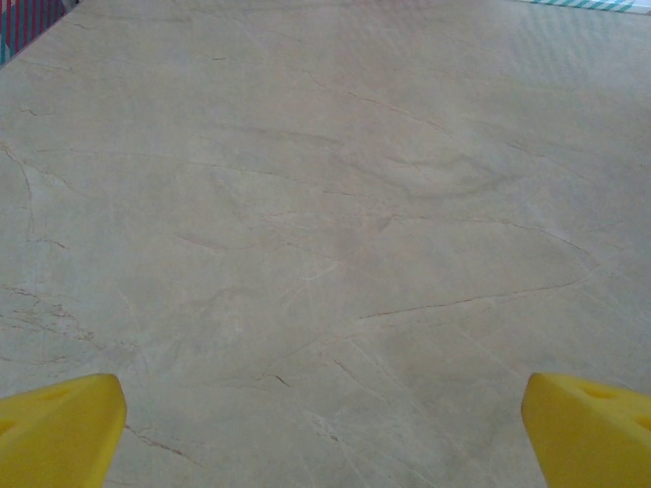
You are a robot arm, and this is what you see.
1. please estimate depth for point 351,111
roughly 24.7 cm
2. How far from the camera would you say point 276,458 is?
roughly 13.2 cm
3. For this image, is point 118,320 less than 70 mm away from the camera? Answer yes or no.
no
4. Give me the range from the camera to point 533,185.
roughly 21.5 cm
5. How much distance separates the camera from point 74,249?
roughly 17.6 cm
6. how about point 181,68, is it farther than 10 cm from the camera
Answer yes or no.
yes
